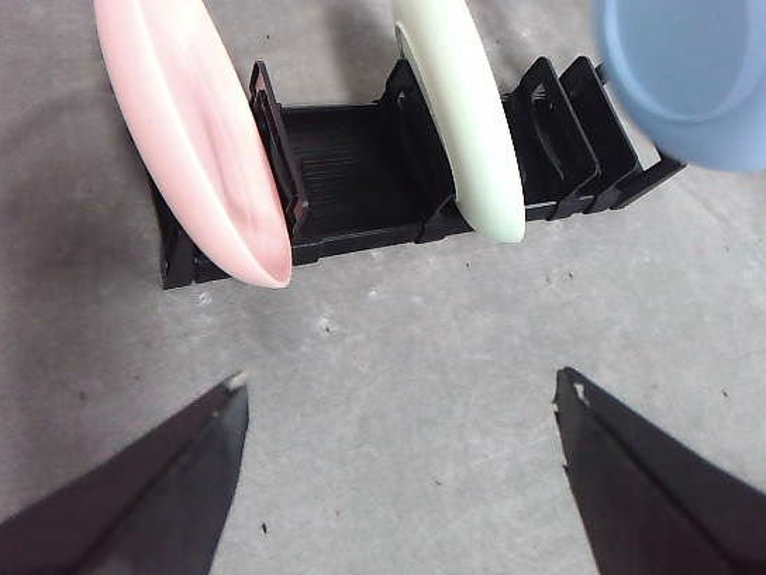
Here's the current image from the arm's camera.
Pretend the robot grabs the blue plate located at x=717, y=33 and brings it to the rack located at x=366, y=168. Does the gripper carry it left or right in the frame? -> Left.
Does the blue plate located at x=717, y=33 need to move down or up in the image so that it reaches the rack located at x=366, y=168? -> Down.
